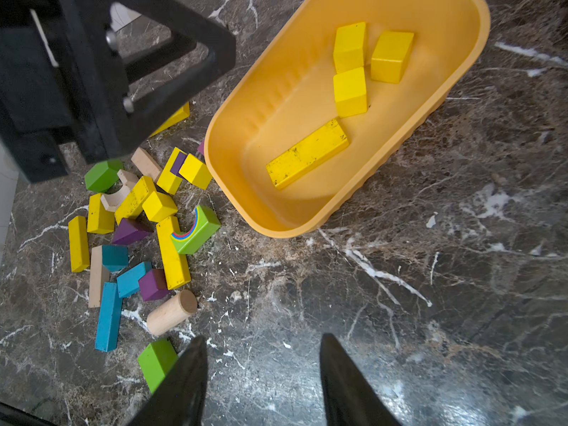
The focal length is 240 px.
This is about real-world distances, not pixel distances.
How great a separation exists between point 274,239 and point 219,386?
171 mm

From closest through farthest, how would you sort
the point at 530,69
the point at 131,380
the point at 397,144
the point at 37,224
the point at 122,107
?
the point at 122,107 → the point at 397,144 → the point at 530,69 → the point at 131,380 → the point at 37,224

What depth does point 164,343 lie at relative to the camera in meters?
0.294

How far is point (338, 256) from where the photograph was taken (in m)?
0.253

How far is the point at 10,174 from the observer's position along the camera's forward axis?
56.7 centimetres

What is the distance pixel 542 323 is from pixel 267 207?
243 mm

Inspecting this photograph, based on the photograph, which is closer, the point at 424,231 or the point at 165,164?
the point at 424,231

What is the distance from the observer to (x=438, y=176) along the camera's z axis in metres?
0.237

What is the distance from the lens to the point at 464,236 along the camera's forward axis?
222 millimetres

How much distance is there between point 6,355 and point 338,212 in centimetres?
69.1

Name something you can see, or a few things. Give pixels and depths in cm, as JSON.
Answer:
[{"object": "long bar", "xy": [172, 254], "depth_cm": 31.1}]

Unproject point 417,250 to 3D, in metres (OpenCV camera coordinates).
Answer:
(0.121, 0.032, 0.232)

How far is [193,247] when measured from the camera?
30.5cm

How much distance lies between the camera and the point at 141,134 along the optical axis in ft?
0.335

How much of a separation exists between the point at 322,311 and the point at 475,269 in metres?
0.134

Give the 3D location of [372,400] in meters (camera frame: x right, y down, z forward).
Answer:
(0.023, 0.046, 0.066)

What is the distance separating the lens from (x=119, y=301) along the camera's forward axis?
1.122ft
